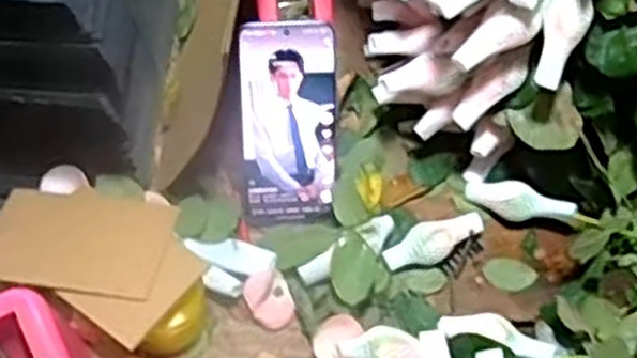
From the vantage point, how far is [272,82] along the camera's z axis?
638mm

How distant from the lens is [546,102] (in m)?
0.637

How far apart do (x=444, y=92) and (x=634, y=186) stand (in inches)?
6.97

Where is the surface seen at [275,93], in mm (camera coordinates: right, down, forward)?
(-33, -65, 641)

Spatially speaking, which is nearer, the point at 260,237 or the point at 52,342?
the point at 52,342

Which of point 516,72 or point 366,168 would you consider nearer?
point 516,72

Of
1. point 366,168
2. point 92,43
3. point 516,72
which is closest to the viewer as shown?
point 92,43

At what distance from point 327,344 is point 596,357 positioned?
0.610 ft

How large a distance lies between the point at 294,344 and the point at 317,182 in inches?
4.91

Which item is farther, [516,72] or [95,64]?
[516,72]

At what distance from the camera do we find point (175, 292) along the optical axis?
0.581 meters

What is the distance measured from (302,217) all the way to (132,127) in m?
0.150

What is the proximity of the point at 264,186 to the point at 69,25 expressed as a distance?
0.216 meters

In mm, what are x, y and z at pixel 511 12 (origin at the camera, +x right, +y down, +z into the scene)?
(131, -114, 581)

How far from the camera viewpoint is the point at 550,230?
2.262ft

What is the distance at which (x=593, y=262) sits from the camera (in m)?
0.650

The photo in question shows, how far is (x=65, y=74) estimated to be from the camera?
22.18 inches

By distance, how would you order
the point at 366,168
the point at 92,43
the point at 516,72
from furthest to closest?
the point at 366,168
the point at 516,72
the point at 92,43

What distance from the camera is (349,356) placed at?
607 mm

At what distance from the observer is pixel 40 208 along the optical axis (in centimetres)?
64.0

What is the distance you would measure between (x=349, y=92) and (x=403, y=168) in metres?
0.083

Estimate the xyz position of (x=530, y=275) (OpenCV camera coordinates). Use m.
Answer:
(0.161, 0.073, 0.662)

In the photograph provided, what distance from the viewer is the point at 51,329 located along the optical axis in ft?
1.773
